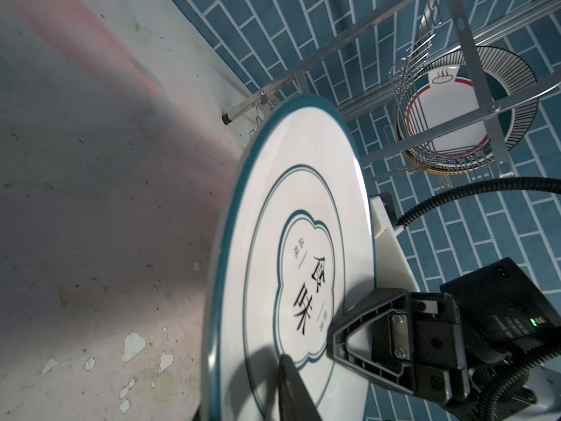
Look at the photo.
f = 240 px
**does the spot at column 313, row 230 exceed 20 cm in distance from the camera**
No

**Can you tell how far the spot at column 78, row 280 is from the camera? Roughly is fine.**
15 cm

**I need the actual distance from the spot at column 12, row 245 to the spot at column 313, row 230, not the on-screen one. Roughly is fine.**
18 cm

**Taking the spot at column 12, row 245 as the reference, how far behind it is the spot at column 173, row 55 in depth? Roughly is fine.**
21 cm

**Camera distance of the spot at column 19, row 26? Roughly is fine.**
16 cm

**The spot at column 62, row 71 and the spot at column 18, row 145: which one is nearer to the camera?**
The spot at column 18, row 145

